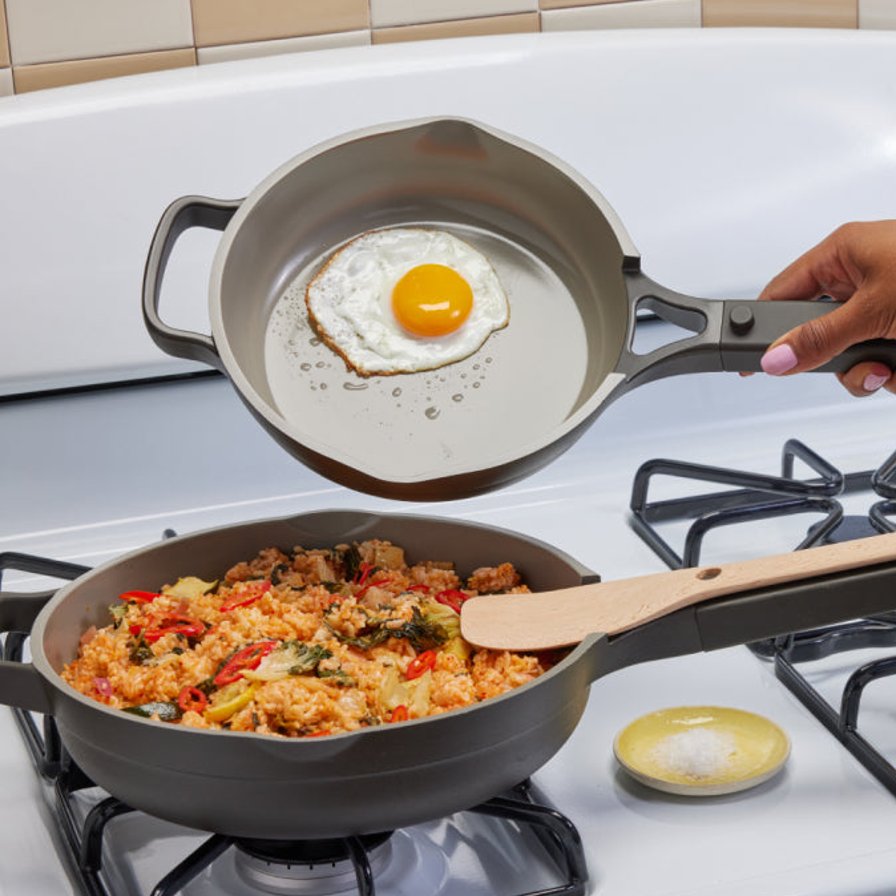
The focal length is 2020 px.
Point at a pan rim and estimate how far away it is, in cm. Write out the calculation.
Position in the image: (278, 739)
Edge pixels: (23, 664), (597, 580)
Apparent size = sqrt((597 - 23)**2 + (664 - 580)**2) = 580 px
True size ~ 25.1 cm
Depth = focal length * true size / apparent size = 2020 * 25.1 / 580 = 87.4 cm
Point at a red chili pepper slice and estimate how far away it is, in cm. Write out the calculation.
Position in the image: (243, 662)
Edge pixels: (214, 682), (278, 642)
Apparent size = sqrt((278 - 214)**2 + (682 - 642)**2) = 75 px
True size ~ 3.5 cm
Depth = focal length * true size / apparent size = 2020 * 3.5 / 75 = 94.3 cm
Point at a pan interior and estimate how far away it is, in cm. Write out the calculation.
Position in the image: (460, 392)
Edge pixels: (221, 305), (624, 301)
Apparent size = sqrt((624 - 221)**2 + (305 - 301)**2) = 403 px
True size ~ 21.5 cm
Depth = focal length * true size / apparent size = 2020 * 21.5 / 403 = 107.8 cm
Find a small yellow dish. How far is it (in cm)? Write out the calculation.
Position in the image: (702, 750)
Edge pixels: (614, 750), (790, 750)
Apparent size = 790 - 614 = 176 px
True size ~ 8.4 cm
Depth = focal length * true size / apparent size = 2020 * 8.4 / 176 = 96.4 cm
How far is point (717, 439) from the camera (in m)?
1.359
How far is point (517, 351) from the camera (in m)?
1.086
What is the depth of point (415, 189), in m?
1.109
